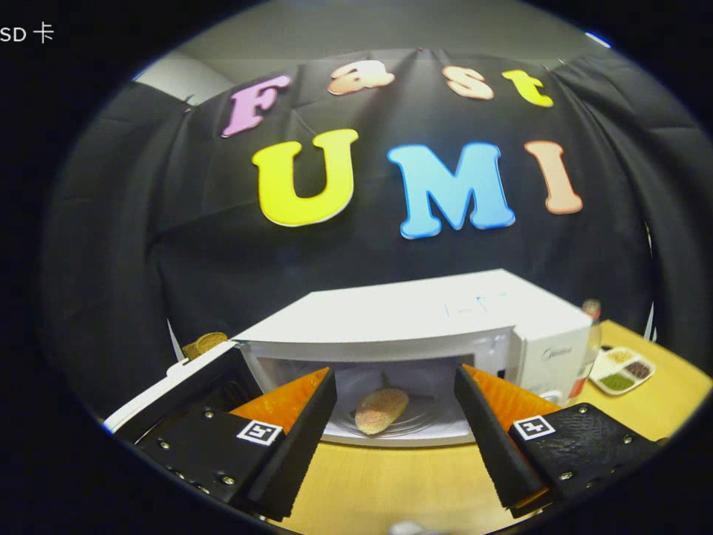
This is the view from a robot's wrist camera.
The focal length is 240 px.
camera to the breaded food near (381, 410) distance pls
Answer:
31.3 cm
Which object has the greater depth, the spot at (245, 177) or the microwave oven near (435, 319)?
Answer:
The spot at (245, 177)
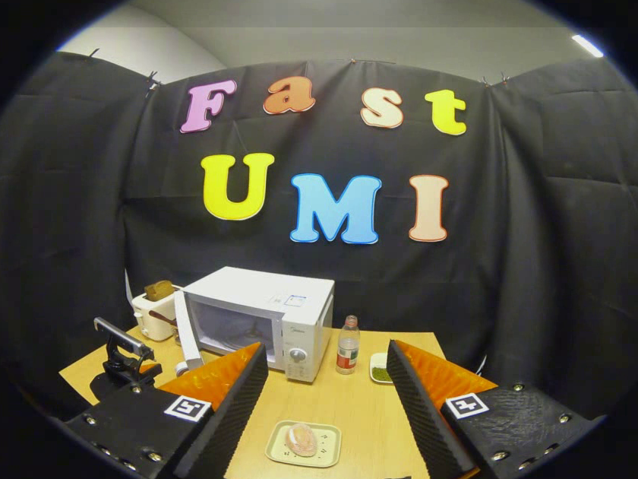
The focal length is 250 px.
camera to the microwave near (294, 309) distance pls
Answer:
56.0 cm
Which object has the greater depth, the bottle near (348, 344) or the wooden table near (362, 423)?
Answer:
The bottle
